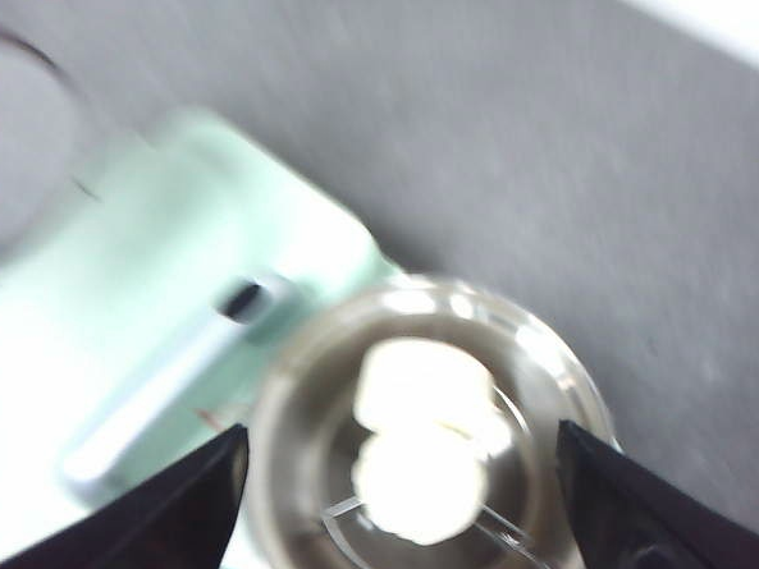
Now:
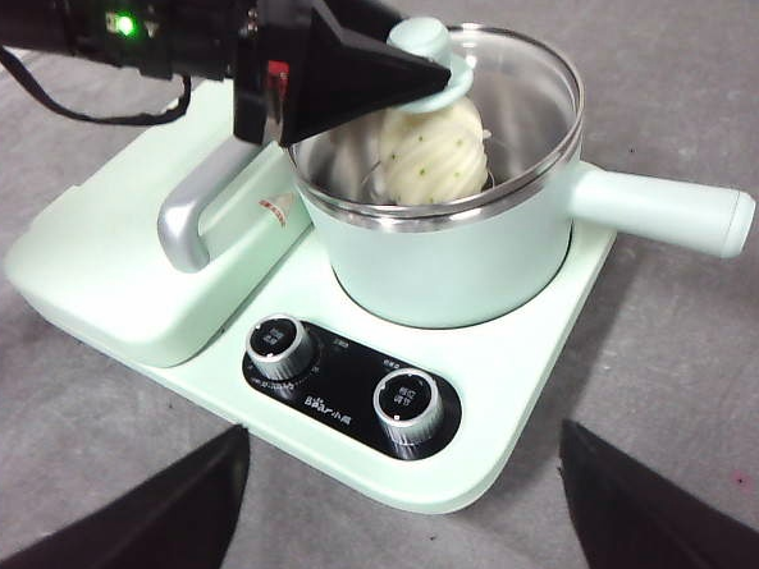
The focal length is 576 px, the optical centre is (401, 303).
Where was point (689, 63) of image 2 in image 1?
[753, 228]
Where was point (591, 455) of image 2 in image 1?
on the gripper
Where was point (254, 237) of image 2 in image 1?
hidden
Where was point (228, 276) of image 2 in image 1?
hidden
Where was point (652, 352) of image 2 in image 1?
out of view
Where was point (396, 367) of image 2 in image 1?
out of view
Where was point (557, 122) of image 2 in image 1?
hidden
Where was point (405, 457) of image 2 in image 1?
out of view
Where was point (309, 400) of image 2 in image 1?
out of view
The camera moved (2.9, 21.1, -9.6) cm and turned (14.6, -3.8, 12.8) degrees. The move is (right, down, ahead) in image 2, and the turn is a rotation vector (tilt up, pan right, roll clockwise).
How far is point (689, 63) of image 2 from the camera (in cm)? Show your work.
Same point in image 1: (753, 228)
Lens distortion: small
With the camera's turn undone = (753, 228) rotated by (-14.6, 3.8, -12.8) degrees = (791, 292)
Parallax in y = 292 - 63 = 229 px
Pixels from centre = 292 - 303 = -11 px
Depth = (focal length · move down - pixels from centre · move ahead) / parallax = (576 · 21.1 - (-11) · (-9.6)) / 229 = (12153.6 - 105.6) / 229 = 12048 / 229 = 52.6 cm
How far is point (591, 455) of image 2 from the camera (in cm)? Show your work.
Same point in image 1: it moves with the camera, so can't triangulate
Estimated depth ≈ 10.3 cm
